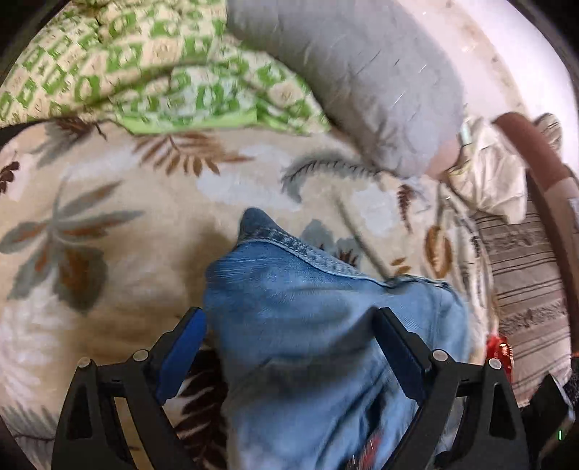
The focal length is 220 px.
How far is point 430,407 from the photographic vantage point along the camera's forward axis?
0.042 m

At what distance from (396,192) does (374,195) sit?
7.0 centimetres

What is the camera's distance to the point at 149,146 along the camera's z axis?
19.2 centimetres

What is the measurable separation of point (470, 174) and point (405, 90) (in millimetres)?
428

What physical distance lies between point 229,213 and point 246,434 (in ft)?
0.592

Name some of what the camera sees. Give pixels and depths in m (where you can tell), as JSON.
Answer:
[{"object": "brown rail", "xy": [531, 155]}, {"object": "jeans", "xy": [326, 281], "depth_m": 0.121}]

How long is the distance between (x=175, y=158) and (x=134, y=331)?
17.6 centimetres

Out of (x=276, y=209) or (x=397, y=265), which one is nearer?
(x=276, y=209)

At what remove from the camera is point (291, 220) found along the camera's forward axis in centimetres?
23.5

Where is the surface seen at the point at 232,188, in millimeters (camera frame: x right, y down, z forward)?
(-58, -63, 220)

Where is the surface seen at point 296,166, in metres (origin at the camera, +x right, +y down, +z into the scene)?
(0.011, -0.108, 0.279)

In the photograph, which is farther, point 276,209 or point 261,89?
point 261,89

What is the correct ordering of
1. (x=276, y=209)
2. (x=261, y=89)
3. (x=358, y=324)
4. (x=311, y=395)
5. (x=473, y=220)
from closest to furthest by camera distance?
(x=311, y=395) → (x=358, y=324) → (x=276, y=209) → (x=261, y=89) → (x=473, y=220)

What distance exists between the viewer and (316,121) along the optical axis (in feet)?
1.073

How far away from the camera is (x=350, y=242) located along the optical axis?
259mm

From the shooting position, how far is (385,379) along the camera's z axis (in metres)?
0.102

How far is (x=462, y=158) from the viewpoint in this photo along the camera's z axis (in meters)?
0.479

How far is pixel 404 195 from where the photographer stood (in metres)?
0.373
